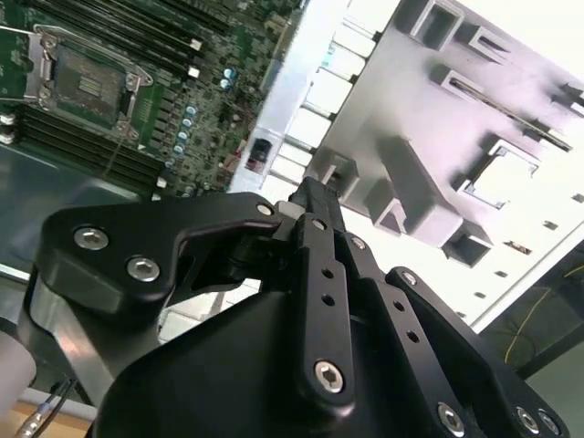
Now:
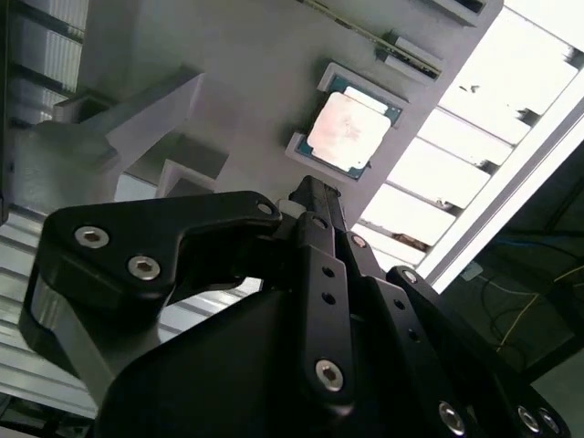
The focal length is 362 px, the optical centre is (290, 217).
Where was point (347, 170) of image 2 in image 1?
[495, 203]
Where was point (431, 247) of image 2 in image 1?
[531, 251]
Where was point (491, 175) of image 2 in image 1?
[581, 204]
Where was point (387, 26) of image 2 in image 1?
[534, 117]
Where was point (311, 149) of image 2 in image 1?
[474, 189]
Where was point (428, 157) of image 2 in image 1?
[542, 193]
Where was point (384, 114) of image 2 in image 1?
[528, 169]
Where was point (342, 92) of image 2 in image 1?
[503, 156]
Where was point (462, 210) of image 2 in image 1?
[558, 226]
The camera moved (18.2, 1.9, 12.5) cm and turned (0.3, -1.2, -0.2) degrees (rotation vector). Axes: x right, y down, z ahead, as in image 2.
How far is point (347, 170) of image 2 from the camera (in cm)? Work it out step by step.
Same point in image 1: (495, 203)
Lens distortion: small
With the camera's turn undone = (495, 203) rotated by (-0.3, 1.2, 0.2) degrees = (505, 205)
Disparity in x = 505 - 347 = 158 px
Pixels from centre = 505 - 290 = 215 px
Depth = (focal length * move right - pixels from centre * move ahead) / disparity = (362 * 18.2 - 215 * 12.5) / 158 = (6588.4 - 2687.5) / 158 = 3900.9 / 158 = 24.7 cm
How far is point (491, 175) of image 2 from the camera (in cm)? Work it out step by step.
Same point in image 1: (581, 204)
Lens distortion: small
With the camera's turn undone = (581, 204) rotated by (-0.3, 1.2, 0.2) degrees = (594, 207)
Disparity in x = 594 - 491 = 103 px
Pixels from centre = 594 - 290 = 304 px
Depth = (focal length * move right - pixels from centre * move ahead) / disparity = (362 * 18.2 - 304 * 12.5) / 103 = (6588.4 - 3800) / 103 = 2788.4 / 103 = 27.1 cm
